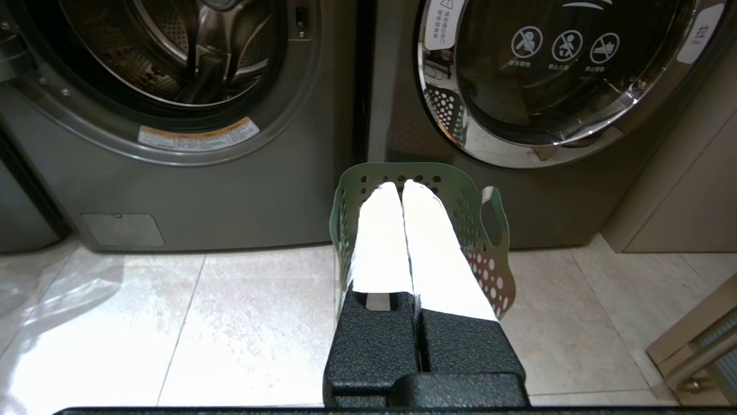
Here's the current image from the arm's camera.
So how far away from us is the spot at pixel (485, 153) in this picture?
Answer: 79.4 cm
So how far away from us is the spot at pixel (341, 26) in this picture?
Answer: 66.0 cm
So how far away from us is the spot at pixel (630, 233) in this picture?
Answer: 102.0 cm
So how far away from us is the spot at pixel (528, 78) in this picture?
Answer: 71.0 cm
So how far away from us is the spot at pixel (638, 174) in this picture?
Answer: 90.7 cm
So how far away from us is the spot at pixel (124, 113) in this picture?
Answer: 73.4 cm
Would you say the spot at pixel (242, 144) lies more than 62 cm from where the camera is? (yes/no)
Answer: yes
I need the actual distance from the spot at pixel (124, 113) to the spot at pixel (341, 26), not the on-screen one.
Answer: 46.2 cm
